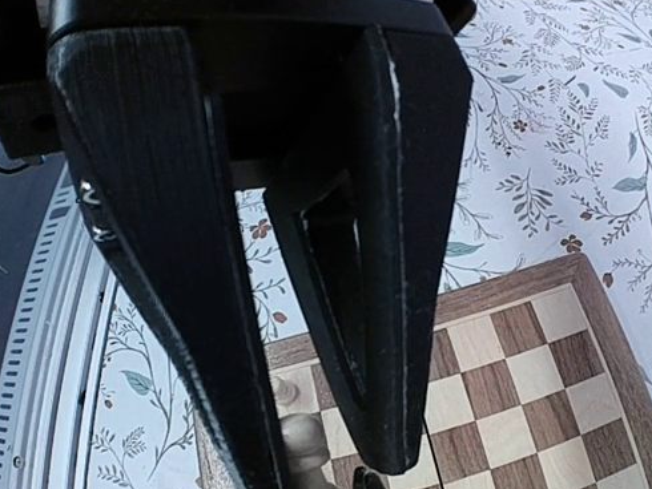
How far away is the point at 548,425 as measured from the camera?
0.23 metres

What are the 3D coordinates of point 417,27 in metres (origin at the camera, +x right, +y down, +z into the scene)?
(0.016, -0.038, 0.073)

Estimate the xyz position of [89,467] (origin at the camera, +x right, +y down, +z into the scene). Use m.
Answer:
(-0.182, 0.172, 0.289)

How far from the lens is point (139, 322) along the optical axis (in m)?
0.35

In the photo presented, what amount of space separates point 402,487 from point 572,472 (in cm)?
10.1

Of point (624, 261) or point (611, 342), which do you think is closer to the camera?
point (611, 342)

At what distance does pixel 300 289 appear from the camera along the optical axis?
0.358 feet

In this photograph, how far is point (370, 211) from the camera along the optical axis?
0.245 ft

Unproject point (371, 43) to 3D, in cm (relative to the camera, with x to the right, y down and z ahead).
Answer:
(0.8, -3.3, 6.9)

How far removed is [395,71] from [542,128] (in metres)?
0.37

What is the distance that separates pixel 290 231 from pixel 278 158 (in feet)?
0.06

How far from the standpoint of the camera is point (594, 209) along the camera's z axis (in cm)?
32.3

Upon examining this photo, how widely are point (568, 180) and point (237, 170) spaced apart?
0.33 m

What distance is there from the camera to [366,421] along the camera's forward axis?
0.275 ft

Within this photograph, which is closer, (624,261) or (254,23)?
(254,23)

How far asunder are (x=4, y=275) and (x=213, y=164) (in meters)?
0.49

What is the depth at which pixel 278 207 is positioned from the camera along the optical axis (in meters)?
0.12

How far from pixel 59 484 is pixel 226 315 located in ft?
1.15

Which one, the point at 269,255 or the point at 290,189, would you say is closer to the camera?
the point at 290,189

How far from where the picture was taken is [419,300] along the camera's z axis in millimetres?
74

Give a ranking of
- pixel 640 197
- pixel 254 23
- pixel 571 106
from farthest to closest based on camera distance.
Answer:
pixel 571 106 → pixel 640 197 → pixel 254 23

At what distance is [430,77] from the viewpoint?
0.239 ft

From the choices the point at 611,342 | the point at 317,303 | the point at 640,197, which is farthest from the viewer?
the point at 640,197
